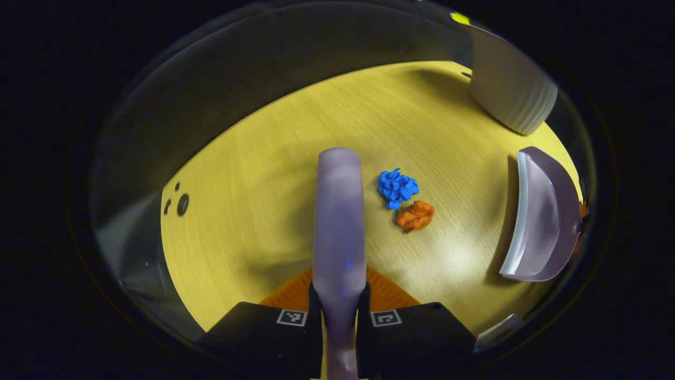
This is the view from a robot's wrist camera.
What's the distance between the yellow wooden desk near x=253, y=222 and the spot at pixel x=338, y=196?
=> 126 mm
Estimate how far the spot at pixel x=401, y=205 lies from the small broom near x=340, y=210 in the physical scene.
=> 78 mm
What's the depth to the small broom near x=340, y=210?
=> 115 mm
